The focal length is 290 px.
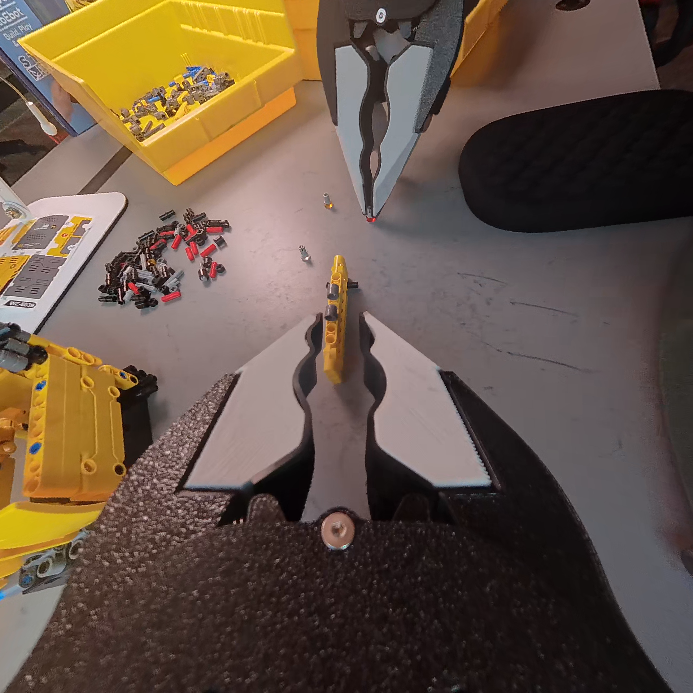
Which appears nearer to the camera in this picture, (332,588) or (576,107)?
(332,588)

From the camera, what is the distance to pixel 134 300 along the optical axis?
0.844ft

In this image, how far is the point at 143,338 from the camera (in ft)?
0.777

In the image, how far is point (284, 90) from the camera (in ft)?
1.102

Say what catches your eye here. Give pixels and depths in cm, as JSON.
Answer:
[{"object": "instruction sheet", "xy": [45, 247], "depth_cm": 30.4}, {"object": "yellow brick model", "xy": [64, 431], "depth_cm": 13.2}, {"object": "black cushion", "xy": [577, 161], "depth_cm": 20.9}, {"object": "yellow perforated beam", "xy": [335, 318], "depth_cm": 17.8}]

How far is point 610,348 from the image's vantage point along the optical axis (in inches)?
6.57

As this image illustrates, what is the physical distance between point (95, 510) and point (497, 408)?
0.196m

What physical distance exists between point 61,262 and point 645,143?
514 mm

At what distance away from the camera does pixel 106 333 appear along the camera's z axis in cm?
24.7

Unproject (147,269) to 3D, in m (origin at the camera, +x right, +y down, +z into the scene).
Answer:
(-0.186, -0.072, 0.271)

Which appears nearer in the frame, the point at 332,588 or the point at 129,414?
the point at 332,588

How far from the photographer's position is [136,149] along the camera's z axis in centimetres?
30.6

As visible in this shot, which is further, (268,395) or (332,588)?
(268,395)

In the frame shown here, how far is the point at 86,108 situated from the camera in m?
0.373

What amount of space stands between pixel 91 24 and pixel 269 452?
2.102 ft

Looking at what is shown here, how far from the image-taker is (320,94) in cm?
37.3

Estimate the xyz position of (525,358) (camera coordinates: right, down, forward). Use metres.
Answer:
(0.107, 0.007, 0.174)

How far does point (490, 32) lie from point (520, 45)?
2.16 inches
